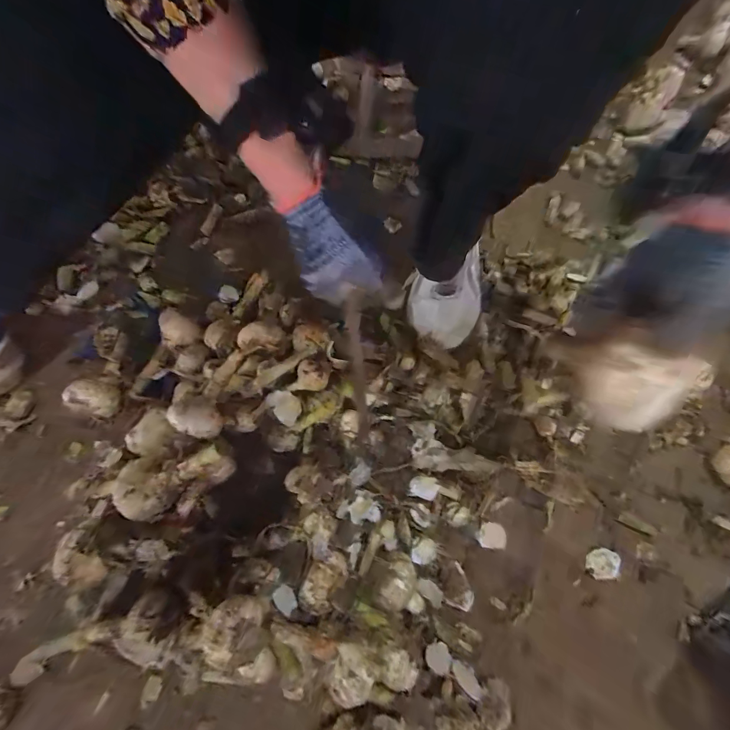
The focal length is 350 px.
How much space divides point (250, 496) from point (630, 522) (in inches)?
19.39

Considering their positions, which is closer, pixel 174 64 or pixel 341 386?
pixel 174 64

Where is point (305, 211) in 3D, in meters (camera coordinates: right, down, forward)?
(-0.046, -0.118, 0.273)

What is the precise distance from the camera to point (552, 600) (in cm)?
40.5

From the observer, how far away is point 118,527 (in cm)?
37.0

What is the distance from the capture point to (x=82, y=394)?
0.418 meters

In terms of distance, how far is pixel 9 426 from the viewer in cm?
43.5

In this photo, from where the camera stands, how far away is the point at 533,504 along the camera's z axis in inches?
17.15

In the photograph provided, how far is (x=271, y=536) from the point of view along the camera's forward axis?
0.388 m

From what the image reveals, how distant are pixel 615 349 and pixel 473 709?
0.380 m

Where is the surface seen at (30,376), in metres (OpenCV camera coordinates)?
(-0.438, 0.015, 0.464)

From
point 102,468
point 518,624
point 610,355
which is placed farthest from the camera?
point 102,468

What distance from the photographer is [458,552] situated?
41.9cm

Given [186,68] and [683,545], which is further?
[683,545]

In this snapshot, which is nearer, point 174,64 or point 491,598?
point 174,64

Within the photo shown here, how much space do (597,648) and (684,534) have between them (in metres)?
0.174

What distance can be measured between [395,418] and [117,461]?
0.350m

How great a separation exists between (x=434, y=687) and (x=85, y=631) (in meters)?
0.373

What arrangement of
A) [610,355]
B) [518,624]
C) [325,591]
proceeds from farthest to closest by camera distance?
1. [518,624]
2. [325,591]
3. [610,355]

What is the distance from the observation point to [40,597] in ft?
1.268

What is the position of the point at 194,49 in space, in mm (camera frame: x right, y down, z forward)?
(-113, -209, 235)

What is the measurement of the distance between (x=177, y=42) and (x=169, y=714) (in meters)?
0.596

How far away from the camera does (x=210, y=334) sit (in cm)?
44.2
